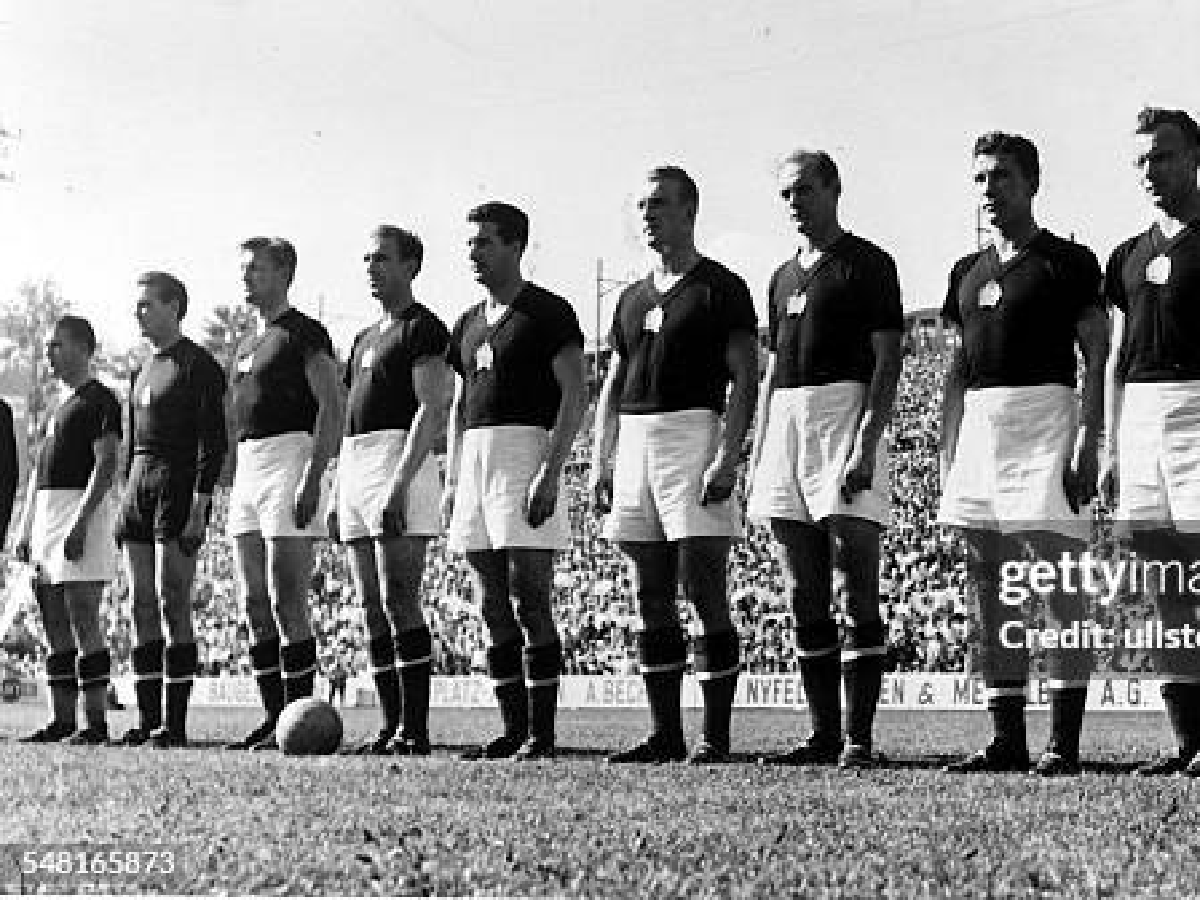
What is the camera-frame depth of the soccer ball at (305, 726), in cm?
642.2
